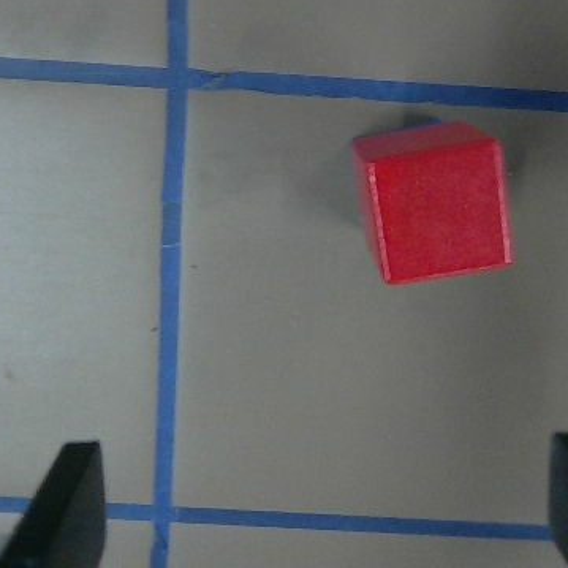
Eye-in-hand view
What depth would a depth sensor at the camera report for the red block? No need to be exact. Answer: It's 269 millimetres away.
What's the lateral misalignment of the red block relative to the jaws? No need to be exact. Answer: About 48 millimetres to the right, I think.
